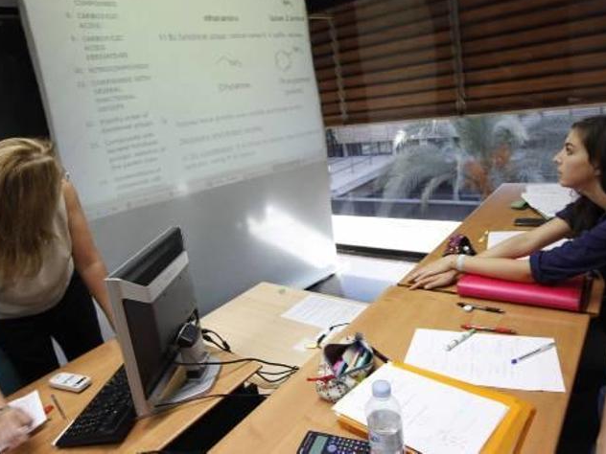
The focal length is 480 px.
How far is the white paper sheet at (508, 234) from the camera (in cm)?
230.9
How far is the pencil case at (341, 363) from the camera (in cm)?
132.0
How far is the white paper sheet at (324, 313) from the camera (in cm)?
205.5
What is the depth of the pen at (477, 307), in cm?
165.5
